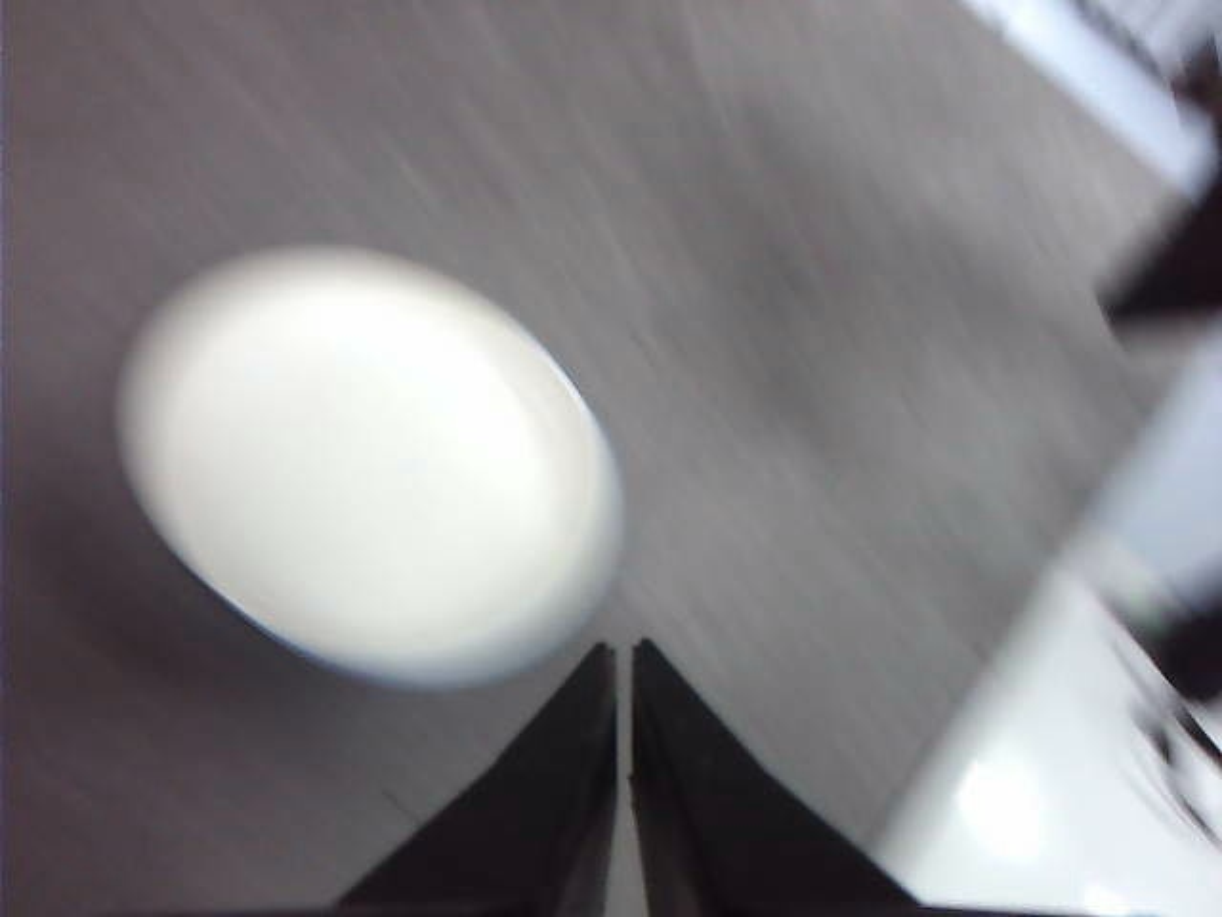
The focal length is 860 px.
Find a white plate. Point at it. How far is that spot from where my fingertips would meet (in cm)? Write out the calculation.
Where the fingertips would meet: at (632, 668), depth ≈ 12.3 cm
White plate: at (363, 459), depth ≈ 40.3 cm
Forward = object depth − fingertip depth = 40.3 − 12.3 = 28.0 cm
Right of the fingertips ≈ -12.3 cm
Down from the fingertips ≈ -3.0 cm
Straight-line distance = √(forward² + right² + down²) = √(28.0² + (-12.3)² + (-3.0)²) = 30.7 cm
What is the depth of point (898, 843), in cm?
40.9
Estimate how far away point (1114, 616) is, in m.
0.526
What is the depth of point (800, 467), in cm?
51.4
